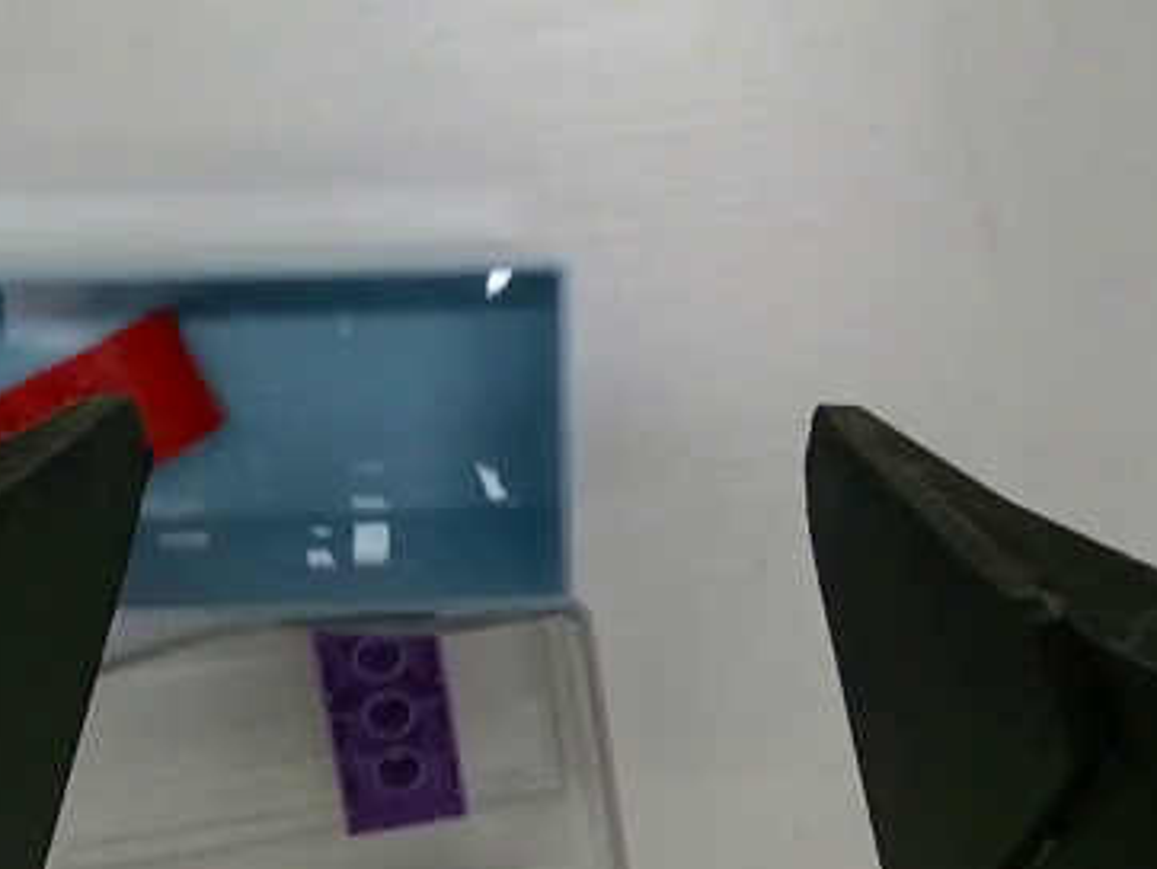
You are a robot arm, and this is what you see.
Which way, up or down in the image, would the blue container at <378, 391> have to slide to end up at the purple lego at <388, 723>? down
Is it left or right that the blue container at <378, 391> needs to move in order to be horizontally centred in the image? right
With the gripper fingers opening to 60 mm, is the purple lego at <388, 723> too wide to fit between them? No
